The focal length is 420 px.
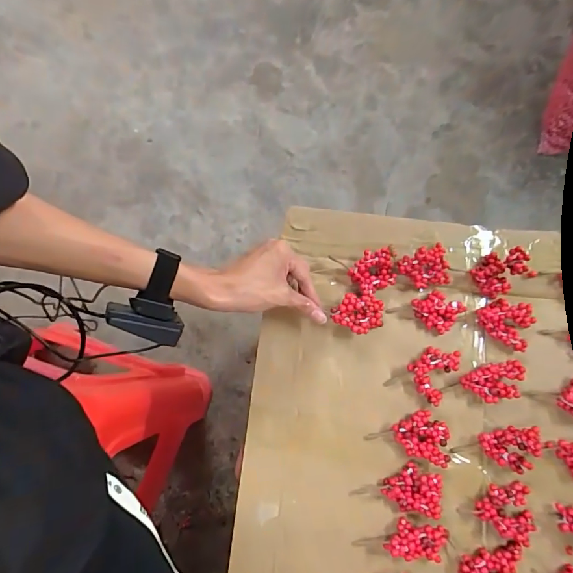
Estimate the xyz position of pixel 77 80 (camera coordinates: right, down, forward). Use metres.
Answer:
(-0.545, -0.537, 1.086)

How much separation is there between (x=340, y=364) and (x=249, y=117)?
825 mm

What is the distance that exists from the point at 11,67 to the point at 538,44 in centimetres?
143.8

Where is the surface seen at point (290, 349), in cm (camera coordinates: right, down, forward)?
(0.5, 7.4, 48.7)

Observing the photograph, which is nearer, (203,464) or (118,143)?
(203,464)

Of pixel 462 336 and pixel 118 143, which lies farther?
pixel 118 143

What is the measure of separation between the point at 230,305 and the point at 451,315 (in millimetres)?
259

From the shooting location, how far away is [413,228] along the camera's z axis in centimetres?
51.6

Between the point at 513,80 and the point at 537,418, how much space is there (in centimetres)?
102.9

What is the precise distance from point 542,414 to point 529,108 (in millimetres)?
970

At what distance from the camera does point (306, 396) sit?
478 mm

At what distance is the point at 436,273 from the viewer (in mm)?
495

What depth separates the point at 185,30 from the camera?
1.20m

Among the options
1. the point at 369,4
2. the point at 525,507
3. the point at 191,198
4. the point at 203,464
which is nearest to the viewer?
the point at 525,507

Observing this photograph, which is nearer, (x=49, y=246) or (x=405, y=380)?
(x=49, y=246)

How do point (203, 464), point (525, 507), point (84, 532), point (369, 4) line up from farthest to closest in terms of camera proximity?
point (369, 4), point (203, 464), point (525, 507), point (84, 532)

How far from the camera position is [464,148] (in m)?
1.08

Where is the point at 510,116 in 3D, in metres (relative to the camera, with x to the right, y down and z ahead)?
(0.600, -0.454, 1.111)

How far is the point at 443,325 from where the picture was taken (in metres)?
0.49

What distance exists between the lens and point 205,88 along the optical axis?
108.8cm

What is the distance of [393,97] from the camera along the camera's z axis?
1101mm

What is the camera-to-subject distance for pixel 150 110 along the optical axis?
1.05 metres

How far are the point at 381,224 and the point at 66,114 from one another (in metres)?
0.94
